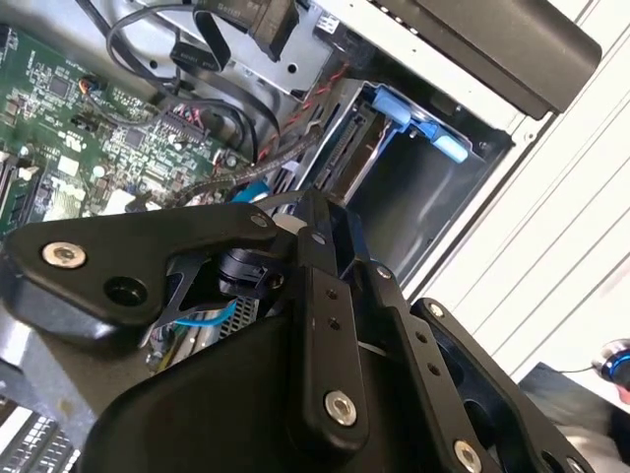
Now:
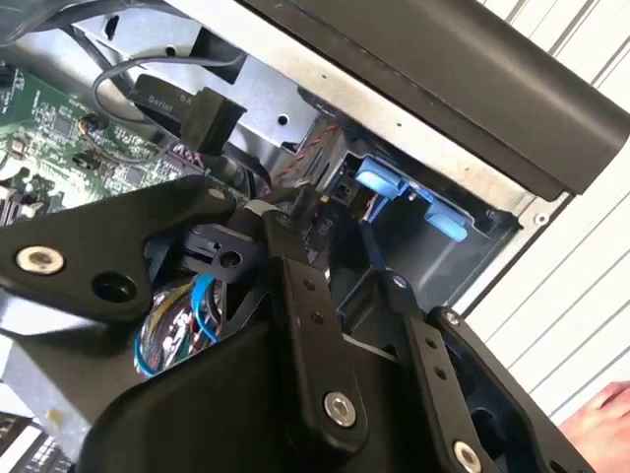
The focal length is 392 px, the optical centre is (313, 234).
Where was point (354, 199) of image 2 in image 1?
[370, 128]
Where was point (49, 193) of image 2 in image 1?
[44, 157]
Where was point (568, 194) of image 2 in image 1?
[552, 113]
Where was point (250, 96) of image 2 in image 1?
hidden
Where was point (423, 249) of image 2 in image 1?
[420, 188]
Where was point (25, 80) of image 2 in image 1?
[18, 40]
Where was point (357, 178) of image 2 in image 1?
[375, 106]
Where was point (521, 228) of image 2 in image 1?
[513, 145]
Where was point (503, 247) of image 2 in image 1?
[497, 165]
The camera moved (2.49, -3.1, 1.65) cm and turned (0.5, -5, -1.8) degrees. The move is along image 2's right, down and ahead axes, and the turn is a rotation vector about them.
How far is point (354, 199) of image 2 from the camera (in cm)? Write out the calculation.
In image 1: (370, 128)
Lens distortion: small
Without the rotation = (370, 128) rotated by (-0.5, 5, 1.8) degrees = (409, 132)
Shift in y = 132 − 199 = -67 px
Pixels from centre = 132 − 234 = -102 px
Depth = (focal length × move down − pixels from centre × move ahead) / shift = (392 × (-3.1) − (-102) × 1.65) / (-67) = (-1215.2 − (-168.3)) / (-67) = -1046.9 / (-67) = 15.6 cm
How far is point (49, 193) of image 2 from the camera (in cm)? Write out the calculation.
In image 1: (44, 157)
Lens distortion: small
Without the rotation = (44, 157) rotated by (-0.5, 5, 1.8) degrees = (94, 157)
Shift in x = 94 − 49 = 45 px
Pixels from centre = 94 − 313 = -219 px
Depth = (focal length × move right − pixels from centre × move ahead) / shift = (392 × 2.49 − (-219) × 1.65) / 45 = (976.08 − (-361.35)) / 45 = 1337.43 / 45 = 29.7 cm
